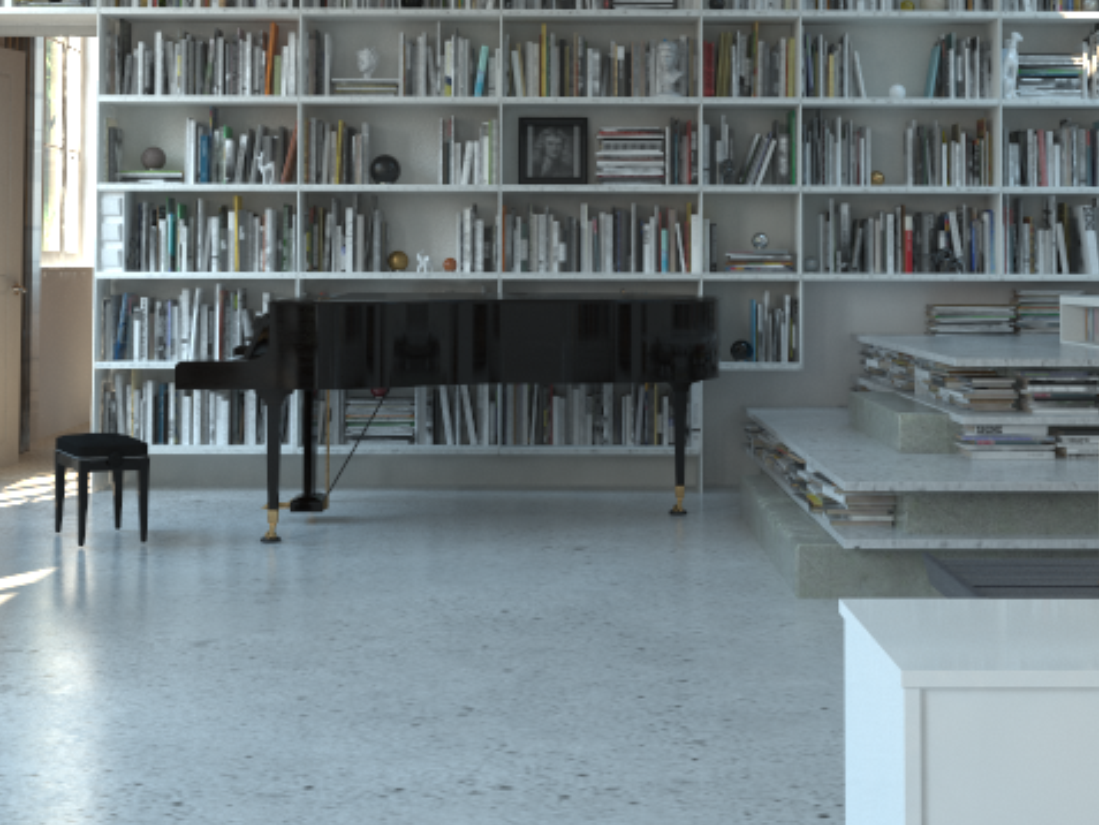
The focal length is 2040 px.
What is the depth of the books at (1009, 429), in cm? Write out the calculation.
Opposite edges: (959, 429), (1048, 430)
True span ≈ 28.3 cm
Span in the image = √((1048 − 959)² + (430 − 429)²) = 89 px
Depth = focal length × true span / span in the image = 2040 × 28.3 / 89 = 648.7 cm
